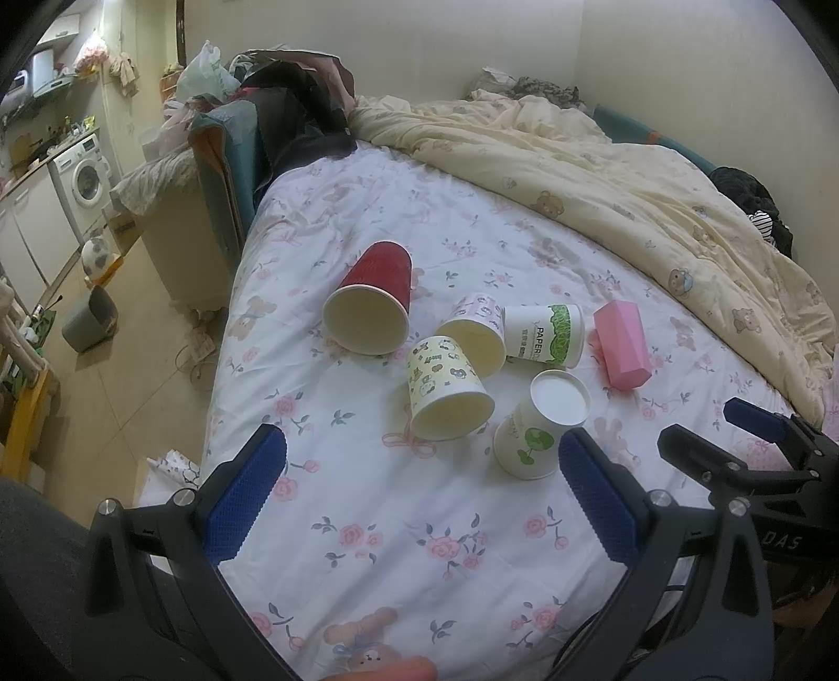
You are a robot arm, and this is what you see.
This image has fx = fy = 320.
**Question:** Determine whether the pink foam block @ x=619, y=327 must move left or right to become horizontally centred in the image.
**Answer:** Left

**Question:** As the camera sees it, how much left or right, up or down, and forward or back does the pink foam block @ x=619, y=327 need to travel to get to the yellow cartoon cup @ x=450, y=401?
**Answer:** Left by 21.0 cm / down by 5.8 cm / back by 9.1 cm

**Question:** Is the width of the yellow cartoon cup greater than 2 cm? Reply YES or NO.
**Answer:** YES

